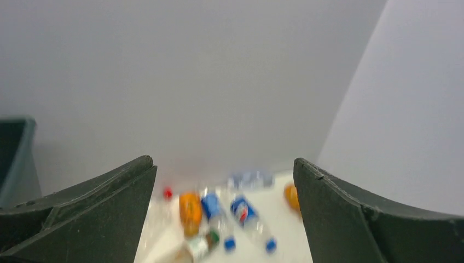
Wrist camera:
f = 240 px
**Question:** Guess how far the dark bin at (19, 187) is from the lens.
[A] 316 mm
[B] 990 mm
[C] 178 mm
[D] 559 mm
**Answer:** [A]

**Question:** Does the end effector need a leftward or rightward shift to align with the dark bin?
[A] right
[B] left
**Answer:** [B]

